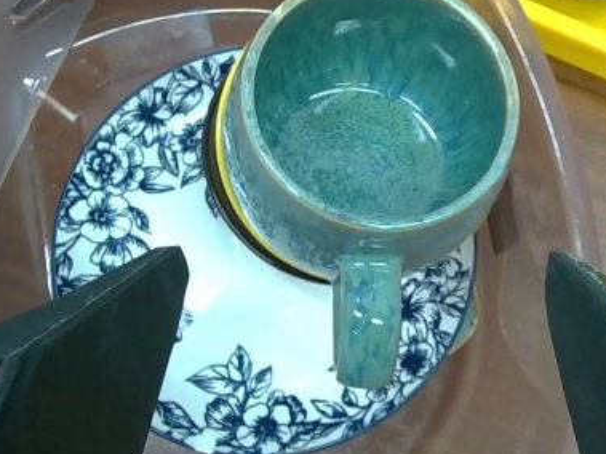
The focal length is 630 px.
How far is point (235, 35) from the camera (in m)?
0.428
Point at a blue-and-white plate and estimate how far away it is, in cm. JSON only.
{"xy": [250, 387], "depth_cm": 30.8}
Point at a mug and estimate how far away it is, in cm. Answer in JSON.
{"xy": [371, 128], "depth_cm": 25.9}
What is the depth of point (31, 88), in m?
0.416
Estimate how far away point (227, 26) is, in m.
0.430
